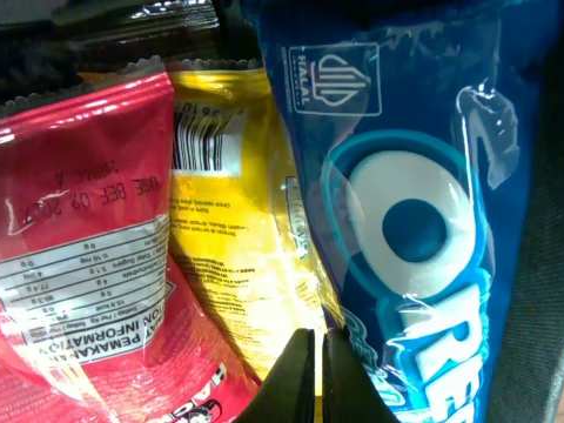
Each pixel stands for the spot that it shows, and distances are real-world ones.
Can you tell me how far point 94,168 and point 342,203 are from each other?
0.061 m

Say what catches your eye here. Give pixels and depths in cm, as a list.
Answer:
- blue Oreo pack (409,223): 6.4 cm
- yellow packet (232,223): 10.5 cm
- red packet (44,270): 9.2 cm

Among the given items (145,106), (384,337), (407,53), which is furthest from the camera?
(145,106)

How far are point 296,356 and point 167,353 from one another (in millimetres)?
49

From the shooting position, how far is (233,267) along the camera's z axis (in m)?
0.113

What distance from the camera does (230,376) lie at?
0.445 feet

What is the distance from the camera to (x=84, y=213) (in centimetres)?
9.2

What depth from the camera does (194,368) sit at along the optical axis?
4.70 inches

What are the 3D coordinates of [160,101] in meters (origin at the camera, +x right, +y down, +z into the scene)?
(-0.030, -0.027, 0.097)

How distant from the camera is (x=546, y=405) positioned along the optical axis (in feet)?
0.276

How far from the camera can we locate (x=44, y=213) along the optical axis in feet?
0.298

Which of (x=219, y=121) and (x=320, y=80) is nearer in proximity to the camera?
(x=320, y=80)

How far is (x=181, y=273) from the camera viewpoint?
0.125 m

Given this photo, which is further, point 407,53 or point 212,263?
point 212,263

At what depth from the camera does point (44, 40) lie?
114 mm

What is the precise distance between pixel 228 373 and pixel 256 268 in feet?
0.154

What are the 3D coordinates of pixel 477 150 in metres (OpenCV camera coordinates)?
(0.032, -0.010, 0.060)

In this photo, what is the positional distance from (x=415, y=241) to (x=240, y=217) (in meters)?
0.051
